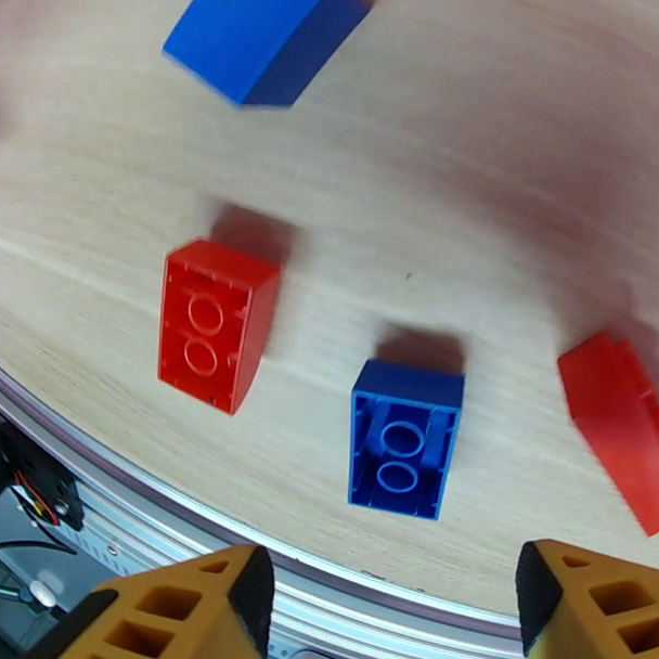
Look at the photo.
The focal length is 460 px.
the blue rectangular brick at (408, 438) from gripper fingertips (inches): 2.1
the red rectangular brick at (217, 326) from gripper fingertips (inches): 3.4
